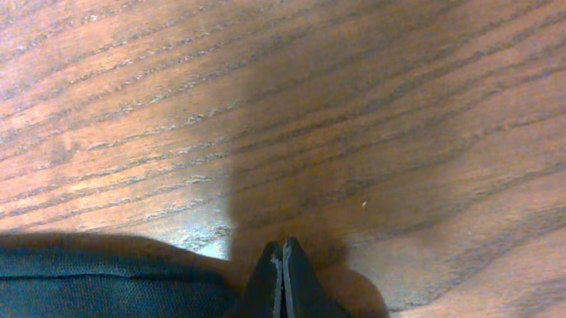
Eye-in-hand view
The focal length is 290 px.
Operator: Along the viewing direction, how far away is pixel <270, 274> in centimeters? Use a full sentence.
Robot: The depth of pixel <270, 274> is 7.2 cm.
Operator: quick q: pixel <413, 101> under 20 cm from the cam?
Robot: yes
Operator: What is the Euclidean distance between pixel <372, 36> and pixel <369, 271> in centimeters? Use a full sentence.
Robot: The Euclidean distance from pixel <372, 36> to pixel <369, 271> measures 7.7 cm.
